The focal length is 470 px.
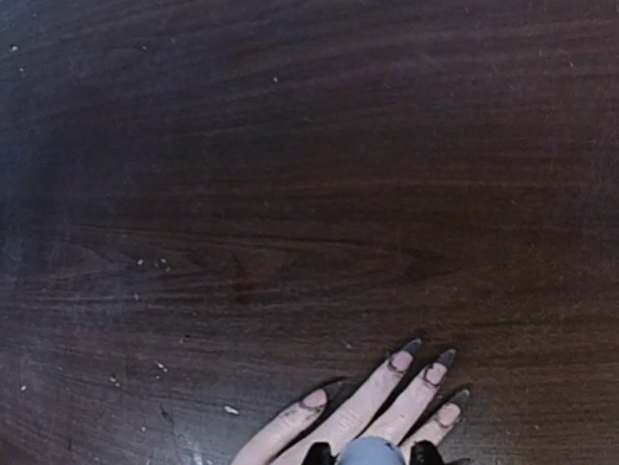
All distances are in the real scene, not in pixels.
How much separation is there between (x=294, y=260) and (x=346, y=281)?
35mm

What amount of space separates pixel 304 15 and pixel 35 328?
0.34m

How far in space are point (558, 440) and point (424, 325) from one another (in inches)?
3.95

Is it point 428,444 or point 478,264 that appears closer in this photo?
point 428,444

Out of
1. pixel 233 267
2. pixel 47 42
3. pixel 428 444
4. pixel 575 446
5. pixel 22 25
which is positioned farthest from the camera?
pixel 22 25

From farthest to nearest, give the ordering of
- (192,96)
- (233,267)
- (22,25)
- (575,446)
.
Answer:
(22,25) → (192,96) → (233,267) → (575,446)

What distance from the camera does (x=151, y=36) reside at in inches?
14.95

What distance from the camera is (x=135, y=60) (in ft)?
1.25

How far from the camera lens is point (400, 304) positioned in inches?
10.14

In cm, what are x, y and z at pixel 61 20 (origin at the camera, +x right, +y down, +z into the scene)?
(-28.9, -23.5, 45.1)

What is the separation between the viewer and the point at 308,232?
11.27 inches

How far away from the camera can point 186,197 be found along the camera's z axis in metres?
0.33

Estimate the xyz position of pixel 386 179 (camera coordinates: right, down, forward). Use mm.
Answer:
(45, -31, 275)

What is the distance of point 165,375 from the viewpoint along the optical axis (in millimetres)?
303

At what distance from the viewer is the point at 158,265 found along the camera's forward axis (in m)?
0.32

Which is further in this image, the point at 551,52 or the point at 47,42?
the point at 47,42

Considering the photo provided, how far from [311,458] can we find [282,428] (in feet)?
0.59

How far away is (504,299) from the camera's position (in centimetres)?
23.7

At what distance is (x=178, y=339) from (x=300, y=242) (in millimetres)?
108

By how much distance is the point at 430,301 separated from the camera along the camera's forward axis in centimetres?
25.2

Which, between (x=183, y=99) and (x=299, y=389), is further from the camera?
(x=183, y=99)

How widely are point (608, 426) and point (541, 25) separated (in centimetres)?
24.9

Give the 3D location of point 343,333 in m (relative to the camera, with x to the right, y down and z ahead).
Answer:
(0.019, 0.058, 0.266)
